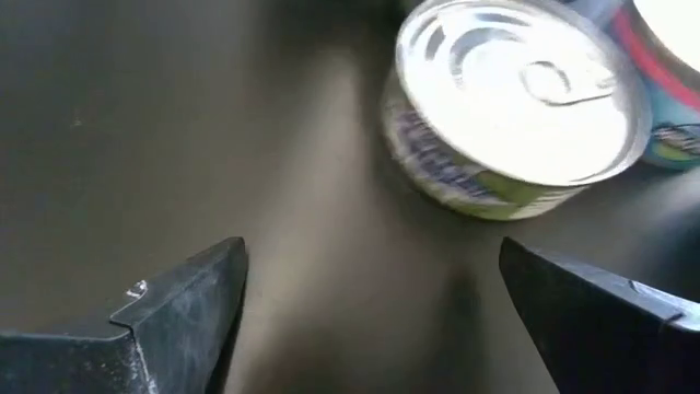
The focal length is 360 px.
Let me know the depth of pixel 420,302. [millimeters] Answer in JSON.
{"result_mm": 130}
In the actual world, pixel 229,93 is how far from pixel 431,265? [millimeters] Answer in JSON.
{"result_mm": 115}
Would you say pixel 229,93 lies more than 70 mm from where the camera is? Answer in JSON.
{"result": true}
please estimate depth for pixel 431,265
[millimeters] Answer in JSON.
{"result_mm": 136}
